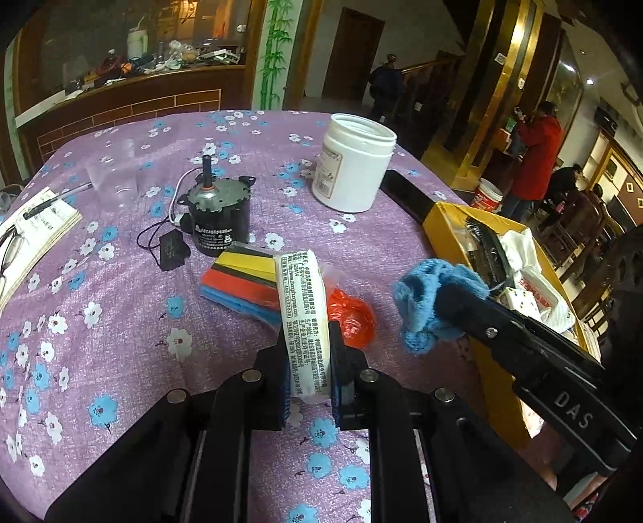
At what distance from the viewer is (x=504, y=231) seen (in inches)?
12.24

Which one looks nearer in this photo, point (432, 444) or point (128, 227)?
point (432, 444)

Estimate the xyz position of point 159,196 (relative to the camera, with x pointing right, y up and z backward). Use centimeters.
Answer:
(-18.6, 8.4, -26.1)

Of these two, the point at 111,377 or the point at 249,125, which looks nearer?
the point at 111,377

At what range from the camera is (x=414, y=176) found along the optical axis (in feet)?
1.39

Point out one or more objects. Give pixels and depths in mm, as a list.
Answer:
- wrapped sponge pack (304, 309): 97 mm

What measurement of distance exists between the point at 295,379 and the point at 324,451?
0.09m

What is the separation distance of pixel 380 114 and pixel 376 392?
140.83 inches

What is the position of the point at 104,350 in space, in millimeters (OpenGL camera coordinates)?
(-160, -68, -137)

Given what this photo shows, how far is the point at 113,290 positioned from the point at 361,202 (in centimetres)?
28.9

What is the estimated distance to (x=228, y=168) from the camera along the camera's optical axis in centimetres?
32.7

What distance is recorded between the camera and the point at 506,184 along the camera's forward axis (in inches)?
73.41

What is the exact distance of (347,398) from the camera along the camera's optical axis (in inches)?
2.81

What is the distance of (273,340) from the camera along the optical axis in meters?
0.18

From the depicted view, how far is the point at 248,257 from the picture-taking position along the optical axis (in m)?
0.19

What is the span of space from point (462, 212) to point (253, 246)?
273 mm

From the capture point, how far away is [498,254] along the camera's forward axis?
23.3 centimetres

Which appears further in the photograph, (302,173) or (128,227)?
(302,173)
